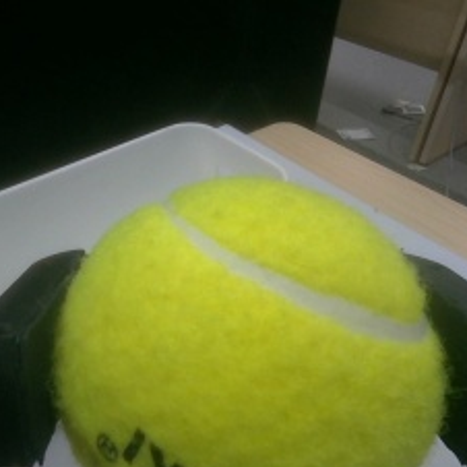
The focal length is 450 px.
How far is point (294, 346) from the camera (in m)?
0.06
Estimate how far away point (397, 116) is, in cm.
191.8
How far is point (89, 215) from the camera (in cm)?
28.8
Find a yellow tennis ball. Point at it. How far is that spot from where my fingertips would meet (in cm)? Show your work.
Where the fingertips would meet: pixel (229, 273), depth ≈ 11.2 cm
Yellow tennis ball: pixel (251, 370), depth ≈ 6.1 cm
Forward = object depth - fingertip depth = 6.1 - 11.2 = -5.1 cm
Right of the fingertips ≈ -0.1 cm
Down from the fingertips ≈ 1.0 cm
Straight-line distance = √(forward² + right² + down²) = √((-5.1)² + (-0.1)² + 1.0²) = 5.2 cm
